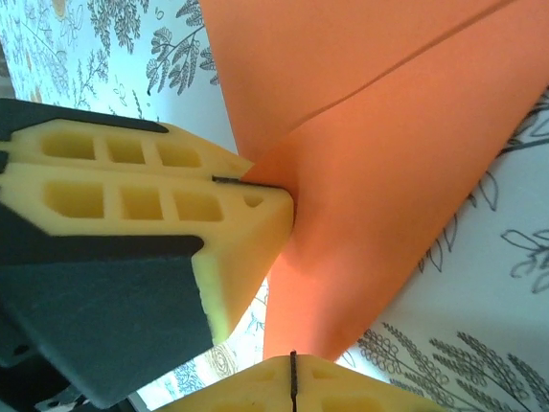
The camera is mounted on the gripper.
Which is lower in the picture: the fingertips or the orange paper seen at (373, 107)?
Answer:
the fingertips
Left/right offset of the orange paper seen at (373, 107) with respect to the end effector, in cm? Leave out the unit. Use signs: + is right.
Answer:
1.6
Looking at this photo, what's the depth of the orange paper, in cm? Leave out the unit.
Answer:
7.6
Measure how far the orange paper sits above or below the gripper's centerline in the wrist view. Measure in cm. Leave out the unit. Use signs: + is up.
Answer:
6.2
